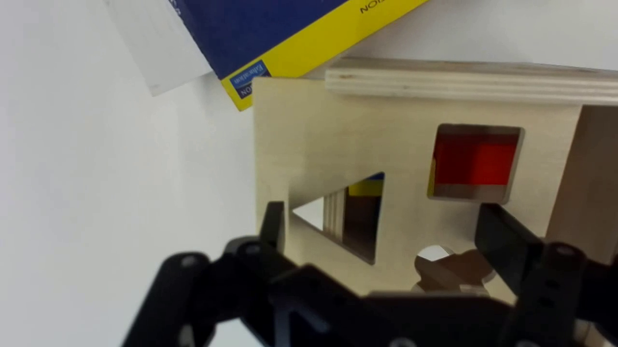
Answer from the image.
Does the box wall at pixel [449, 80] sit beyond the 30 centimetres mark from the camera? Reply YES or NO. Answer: NO.
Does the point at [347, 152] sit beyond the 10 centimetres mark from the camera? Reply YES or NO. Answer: YES.
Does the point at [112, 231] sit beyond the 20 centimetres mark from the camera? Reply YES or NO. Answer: YES.
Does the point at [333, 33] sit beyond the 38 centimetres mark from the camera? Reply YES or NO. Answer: NO.
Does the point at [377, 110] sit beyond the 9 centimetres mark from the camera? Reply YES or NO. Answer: YES.
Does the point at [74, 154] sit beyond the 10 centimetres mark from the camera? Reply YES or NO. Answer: YES.
